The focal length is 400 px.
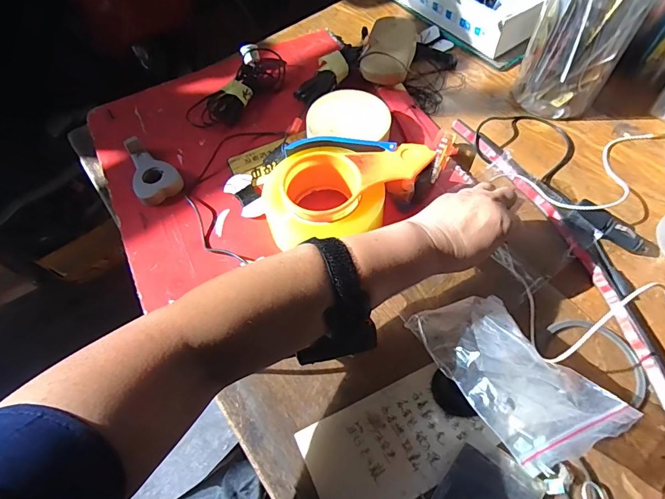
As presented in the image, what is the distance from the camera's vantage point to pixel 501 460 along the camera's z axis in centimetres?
31.8

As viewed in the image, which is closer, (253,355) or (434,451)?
(253,355)

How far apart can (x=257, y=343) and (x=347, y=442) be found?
0.449 feet

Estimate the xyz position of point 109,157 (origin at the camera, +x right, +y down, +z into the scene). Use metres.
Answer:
(-0.288, -0.118, 0.501)

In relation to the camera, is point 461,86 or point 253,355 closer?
point 253,355

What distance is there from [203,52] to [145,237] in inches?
38.04

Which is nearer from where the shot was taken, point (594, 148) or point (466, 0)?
point (594, 148)

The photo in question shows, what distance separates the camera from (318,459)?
324mm

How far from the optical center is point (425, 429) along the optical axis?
34.0 centimetres

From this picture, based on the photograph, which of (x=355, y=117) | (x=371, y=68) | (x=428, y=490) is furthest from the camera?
(x=371, y=68)

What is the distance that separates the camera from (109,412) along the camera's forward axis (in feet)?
0.633

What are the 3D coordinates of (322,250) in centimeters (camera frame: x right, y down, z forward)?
(-0.8, 0.1, 29.1)

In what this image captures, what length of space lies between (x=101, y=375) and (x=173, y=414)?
5.0 cm

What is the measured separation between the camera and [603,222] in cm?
41.2

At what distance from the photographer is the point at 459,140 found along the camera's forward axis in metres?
0.501

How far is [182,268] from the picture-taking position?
41.0 centimetres

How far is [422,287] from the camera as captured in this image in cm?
41.0

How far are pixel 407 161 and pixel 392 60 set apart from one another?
0.197m

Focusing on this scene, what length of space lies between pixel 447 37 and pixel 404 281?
18.18 inches

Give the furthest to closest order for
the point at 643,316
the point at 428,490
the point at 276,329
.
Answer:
the point at 643,316
the point at 428,490
the point at 276,329

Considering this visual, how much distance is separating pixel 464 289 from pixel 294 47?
0.437 metres

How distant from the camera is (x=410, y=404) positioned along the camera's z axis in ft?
1.149

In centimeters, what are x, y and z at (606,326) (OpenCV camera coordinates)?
(25.4, 7.2, 38.5)
